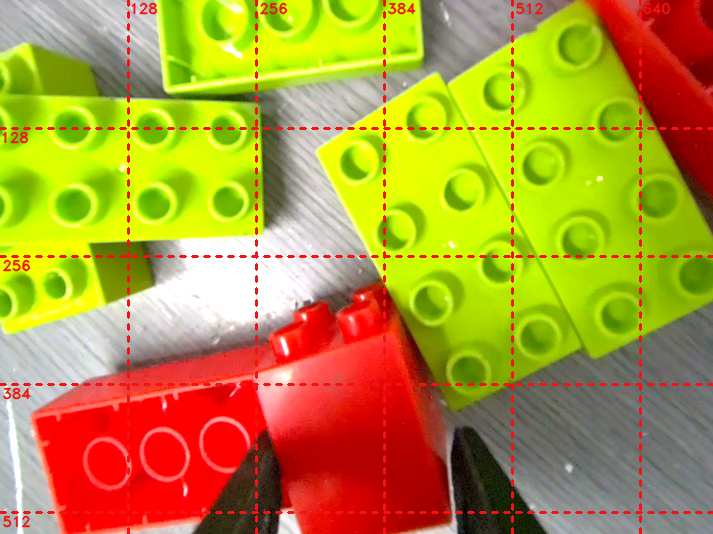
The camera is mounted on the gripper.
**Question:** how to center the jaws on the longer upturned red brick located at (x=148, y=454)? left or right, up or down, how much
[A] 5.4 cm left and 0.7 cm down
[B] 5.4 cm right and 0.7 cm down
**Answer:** A

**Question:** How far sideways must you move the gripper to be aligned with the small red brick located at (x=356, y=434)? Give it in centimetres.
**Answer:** 0.2 cm left

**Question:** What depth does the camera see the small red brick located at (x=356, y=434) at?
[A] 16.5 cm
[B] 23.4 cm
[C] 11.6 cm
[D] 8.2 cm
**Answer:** D

